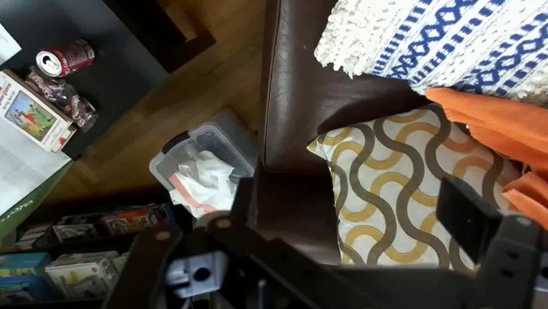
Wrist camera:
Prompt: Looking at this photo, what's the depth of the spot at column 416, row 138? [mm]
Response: 714 mm

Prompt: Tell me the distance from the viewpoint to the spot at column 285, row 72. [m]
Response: 0.802 m

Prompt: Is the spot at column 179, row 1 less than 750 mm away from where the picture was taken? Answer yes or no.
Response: No

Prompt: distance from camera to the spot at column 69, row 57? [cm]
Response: 76.0 cm

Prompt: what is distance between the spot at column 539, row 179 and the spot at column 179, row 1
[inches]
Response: 45.1 in

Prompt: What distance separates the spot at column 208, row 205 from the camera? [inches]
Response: 45.2 in

